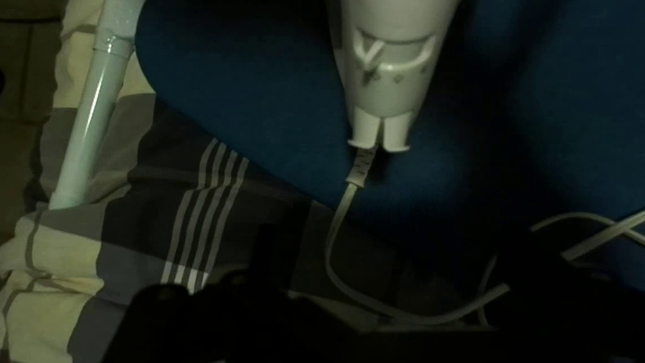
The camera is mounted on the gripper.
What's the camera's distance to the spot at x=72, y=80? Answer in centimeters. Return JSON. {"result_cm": 38.0}
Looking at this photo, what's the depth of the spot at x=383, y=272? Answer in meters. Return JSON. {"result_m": 0.306}
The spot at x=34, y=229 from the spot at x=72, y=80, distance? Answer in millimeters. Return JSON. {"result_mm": 139}
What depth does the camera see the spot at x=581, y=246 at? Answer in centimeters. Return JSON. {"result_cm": 28.3}
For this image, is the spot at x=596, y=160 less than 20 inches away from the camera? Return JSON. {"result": true}
